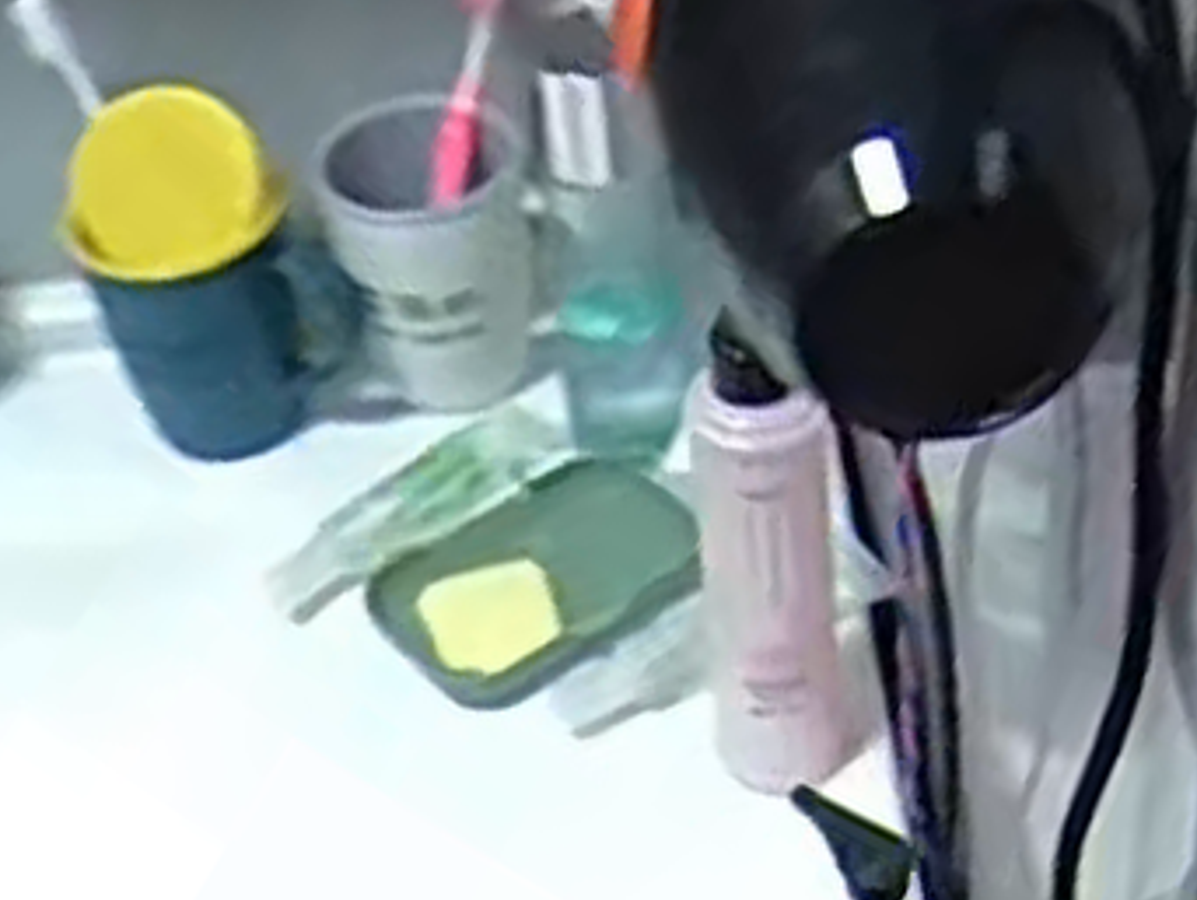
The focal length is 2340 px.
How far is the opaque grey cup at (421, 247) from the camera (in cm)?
95.7
